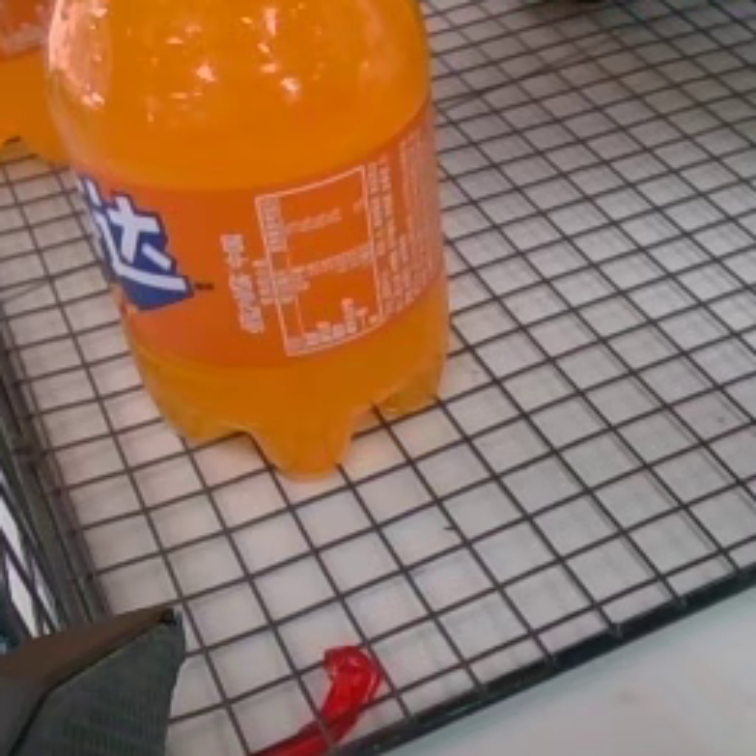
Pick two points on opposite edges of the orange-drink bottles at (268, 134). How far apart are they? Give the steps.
Physical size ≈ 5.7 cm
Opposite edges: (76, 172), (429, 104)
Size in the image = √((429 − 76)² + (172 − 104)²) = 359 px
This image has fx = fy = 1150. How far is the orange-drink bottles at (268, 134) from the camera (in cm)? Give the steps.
Distance from the camera = focal length × physical size ÷ size in the image = 1150 × 5.7 ÷ 359 = 18.3 cm
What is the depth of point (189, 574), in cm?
21.0
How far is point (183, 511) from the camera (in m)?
0.22
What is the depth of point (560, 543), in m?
0.21
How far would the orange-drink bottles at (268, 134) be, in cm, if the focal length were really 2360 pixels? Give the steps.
Distance from the camera = focal length × physical size ÷ size in the image = 2360 × 5.7 ÷ 359 = 37.5 cm
